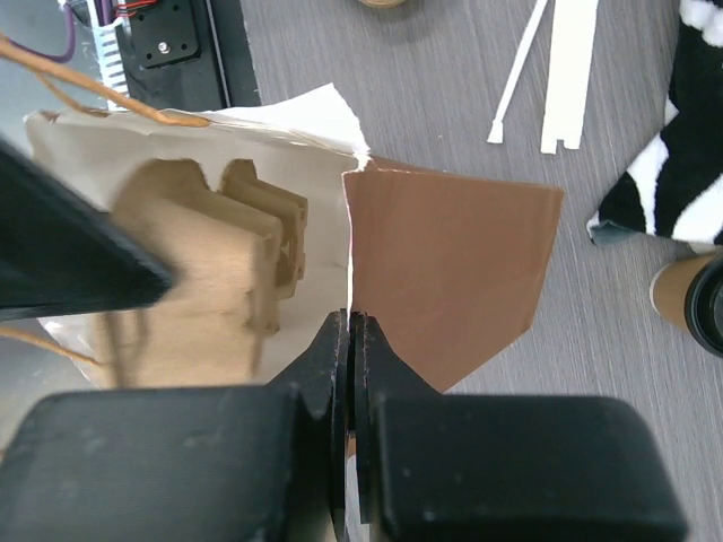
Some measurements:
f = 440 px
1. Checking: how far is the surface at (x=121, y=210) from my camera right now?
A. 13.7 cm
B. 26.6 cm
A
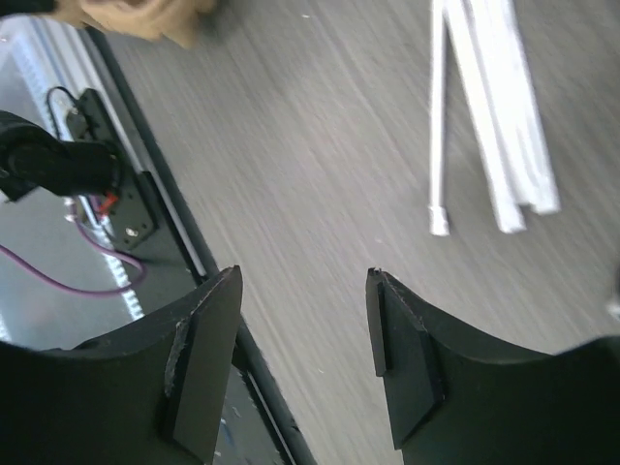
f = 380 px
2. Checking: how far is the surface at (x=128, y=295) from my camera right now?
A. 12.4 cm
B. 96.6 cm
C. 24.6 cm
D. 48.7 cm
D
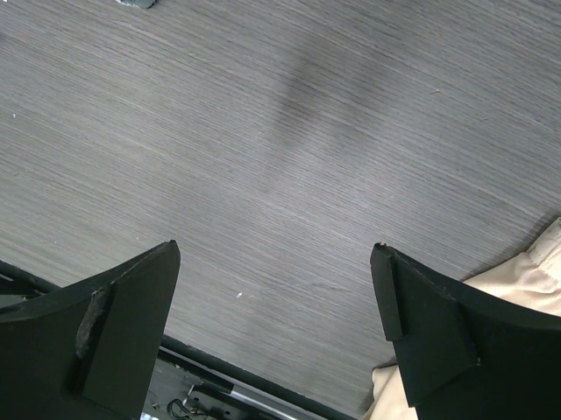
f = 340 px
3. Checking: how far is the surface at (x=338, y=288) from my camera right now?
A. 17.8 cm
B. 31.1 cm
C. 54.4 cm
B
